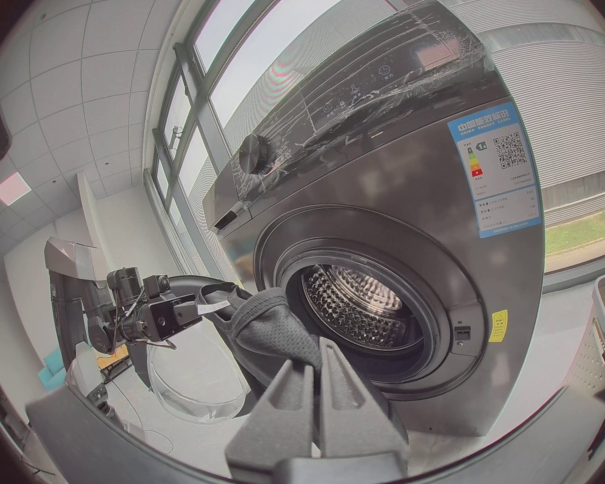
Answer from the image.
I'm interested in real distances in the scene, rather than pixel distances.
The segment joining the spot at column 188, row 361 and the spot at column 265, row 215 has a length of 39.3 cm.
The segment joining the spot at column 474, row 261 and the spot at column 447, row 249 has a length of 3.2 cm.
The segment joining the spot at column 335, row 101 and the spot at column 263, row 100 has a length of 109.6 cm.
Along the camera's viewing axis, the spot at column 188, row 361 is 34.2 cm out.
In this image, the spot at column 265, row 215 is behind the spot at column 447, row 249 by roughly 14.6 cm.
